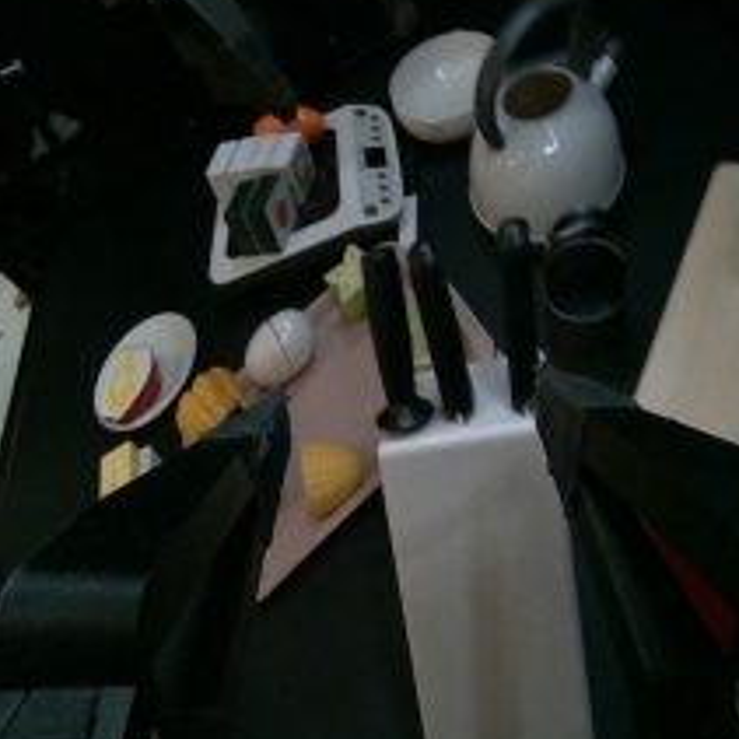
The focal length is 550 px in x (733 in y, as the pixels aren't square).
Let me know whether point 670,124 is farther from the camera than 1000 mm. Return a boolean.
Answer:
false
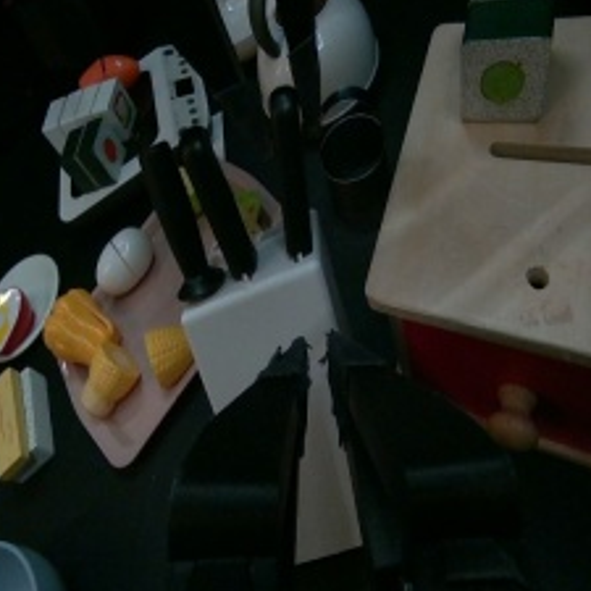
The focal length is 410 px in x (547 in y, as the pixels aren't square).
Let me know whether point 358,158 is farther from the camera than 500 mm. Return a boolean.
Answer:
false
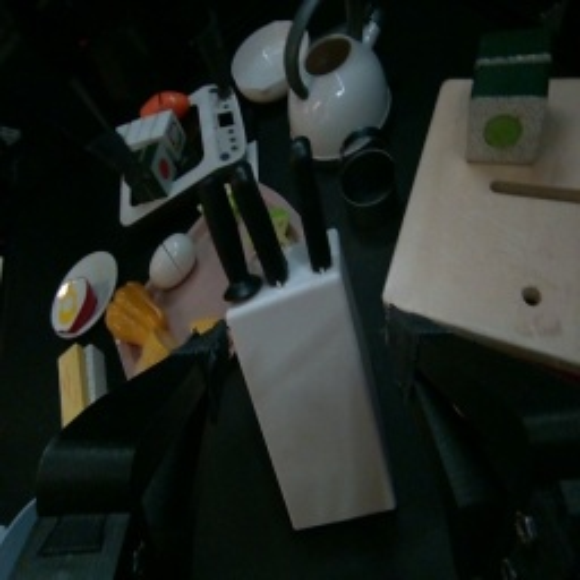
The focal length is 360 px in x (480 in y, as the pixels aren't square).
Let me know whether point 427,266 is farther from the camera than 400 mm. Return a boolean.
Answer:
false
